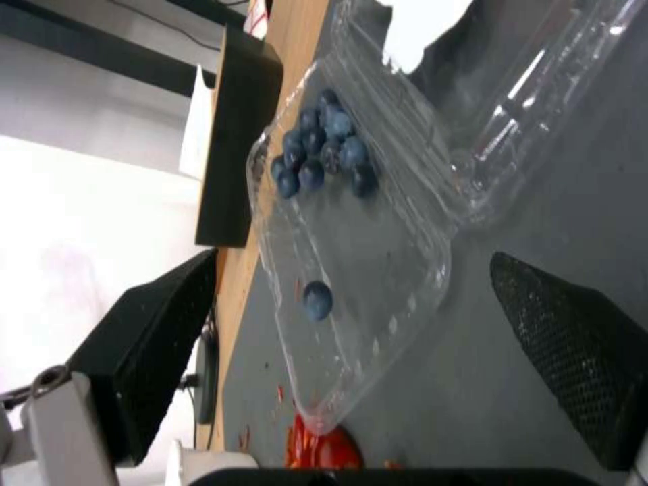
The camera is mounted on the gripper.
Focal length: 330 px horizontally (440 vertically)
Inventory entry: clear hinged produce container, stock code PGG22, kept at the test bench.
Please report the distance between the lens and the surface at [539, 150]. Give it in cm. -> Close to 12.7cm.
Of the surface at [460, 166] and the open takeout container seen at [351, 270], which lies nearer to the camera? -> The surface at [460, 166] is in front.
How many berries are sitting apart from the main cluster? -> Just one
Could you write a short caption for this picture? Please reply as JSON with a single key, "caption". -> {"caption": "Blueberries in an open clear plastic container on a dark surface, seen between two black gripper fingers"}
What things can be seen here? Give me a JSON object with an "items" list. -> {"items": ["blueberries", "clear plastic container", "black gripper fingers", "dark grey surface", "wooden surface", "shiny red object", "dark box-like object", "white paper-like piece"]}
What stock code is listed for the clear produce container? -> The stock code listed for it is PGG22.
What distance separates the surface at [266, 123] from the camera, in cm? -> About 44.6cm.
